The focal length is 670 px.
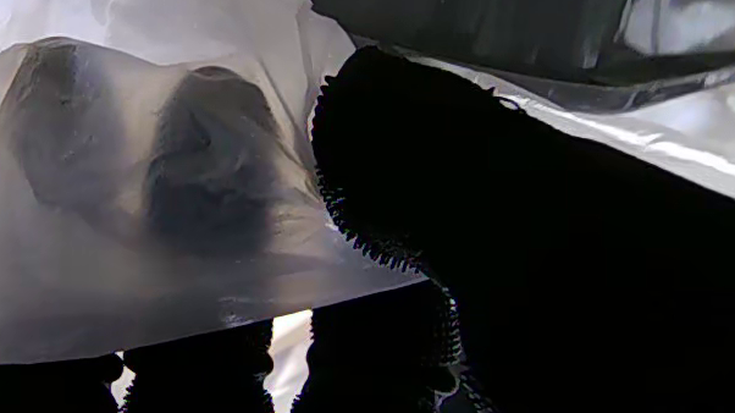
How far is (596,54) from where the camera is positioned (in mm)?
154

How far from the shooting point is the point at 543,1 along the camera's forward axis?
0.484ft

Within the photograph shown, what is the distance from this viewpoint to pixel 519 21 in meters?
0.149

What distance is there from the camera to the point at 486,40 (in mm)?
151

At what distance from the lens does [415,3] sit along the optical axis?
15.3 cm

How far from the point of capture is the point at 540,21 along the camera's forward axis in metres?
0.149
